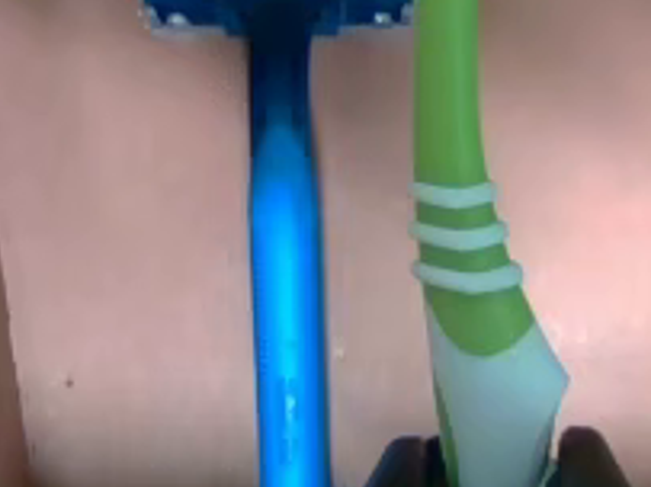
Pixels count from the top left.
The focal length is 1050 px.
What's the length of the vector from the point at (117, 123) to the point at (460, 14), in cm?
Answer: Roughly 10.2 cm.
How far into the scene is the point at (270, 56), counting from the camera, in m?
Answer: 0.157 m from the camera.
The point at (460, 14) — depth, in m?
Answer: 0.078 m, roughly.
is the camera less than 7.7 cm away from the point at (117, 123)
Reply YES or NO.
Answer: NO
